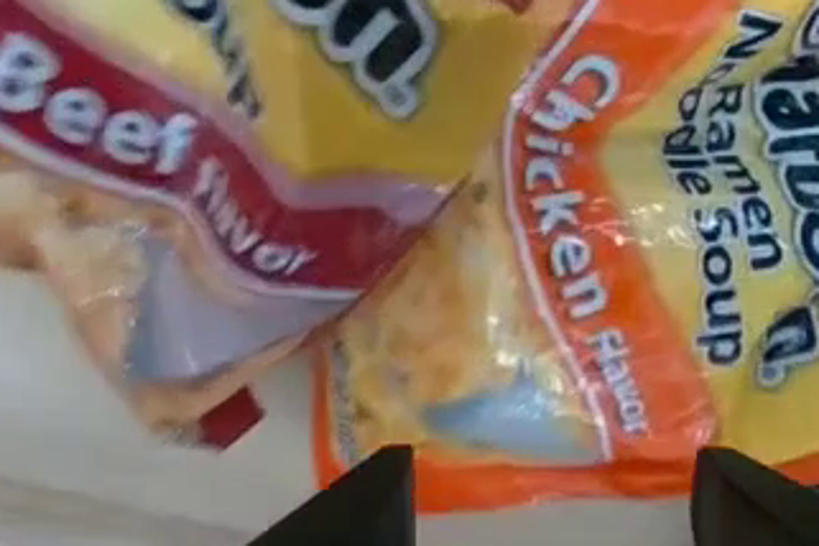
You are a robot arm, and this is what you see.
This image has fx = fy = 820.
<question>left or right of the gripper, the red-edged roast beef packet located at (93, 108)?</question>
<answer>left</answer>
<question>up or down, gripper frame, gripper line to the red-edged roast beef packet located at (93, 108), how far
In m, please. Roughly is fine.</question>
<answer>0.05 up</answer>
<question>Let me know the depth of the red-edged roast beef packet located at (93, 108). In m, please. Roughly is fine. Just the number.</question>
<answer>0.11</answer>
